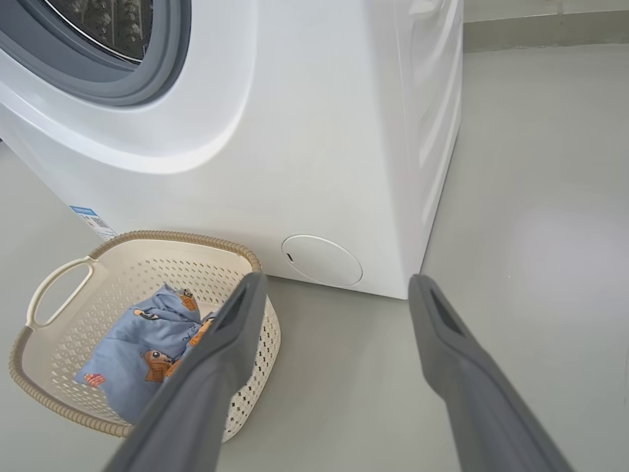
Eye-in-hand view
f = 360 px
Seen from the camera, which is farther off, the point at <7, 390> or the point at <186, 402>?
the point at <7, 390>
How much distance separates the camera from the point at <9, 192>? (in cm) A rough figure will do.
about 104cm
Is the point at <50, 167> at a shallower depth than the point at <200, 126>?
no
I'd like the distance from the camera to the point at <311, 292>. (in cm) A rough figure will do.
about 52cm
